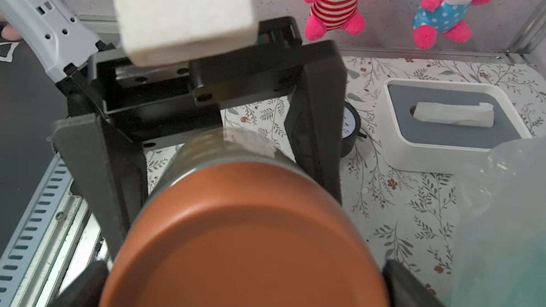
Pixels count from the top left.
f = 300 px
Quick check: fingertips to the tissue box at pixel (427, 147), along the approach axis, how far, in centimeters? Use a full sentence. The fingertips would come level with the tissue box at pixel (427, 147) after a forward move of 28.3 cm.
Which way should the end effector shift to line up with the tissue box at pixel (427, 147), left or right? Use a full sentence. For alignment with the tissue box at pixel (427, 147), the direction of travel is right.
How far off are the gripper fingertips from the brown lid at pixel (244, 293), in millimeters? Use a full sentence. The brown lid at pixel (244, 293) is located 21 mm from the end effector's fingertips.
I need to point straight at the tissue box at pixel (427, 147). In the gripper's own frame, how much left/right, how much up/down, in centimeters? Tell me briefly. Move 24.3 cm to the right and 13.7 cm down.
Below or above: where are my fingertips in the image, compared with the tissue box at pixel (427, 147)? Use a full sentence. In the image, the fingertips are below the tissue box at pixel (427, 147).
